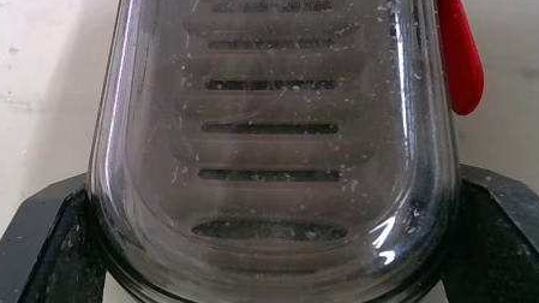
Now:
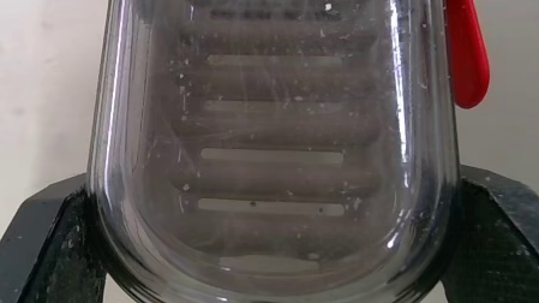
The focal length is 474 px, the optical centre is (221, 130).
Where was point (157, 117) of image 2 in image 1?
moved
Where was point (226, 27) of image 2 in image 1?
moved
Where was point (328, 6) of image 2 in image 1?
moved
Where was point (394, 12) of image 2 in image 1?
moved
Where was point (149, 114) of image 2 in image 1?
moved
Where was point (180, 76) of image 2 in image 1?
moved
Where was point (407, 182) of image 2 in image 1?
moved
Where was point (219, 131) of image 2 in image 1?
moved
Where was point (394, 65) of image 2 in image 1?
moved
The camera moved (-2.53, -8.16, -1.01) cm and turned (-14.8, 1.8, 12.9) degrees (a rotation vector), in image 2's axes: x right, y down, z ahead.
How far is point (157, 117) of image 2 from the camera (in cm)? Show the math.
In image 1: it moved, so can't triangulate
Depth by eye: about 8.3 cm
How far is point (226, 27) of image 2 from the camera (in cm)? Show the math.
In image 1: it moved, so can't triangulate
Depth by eye: about 8.6 cm
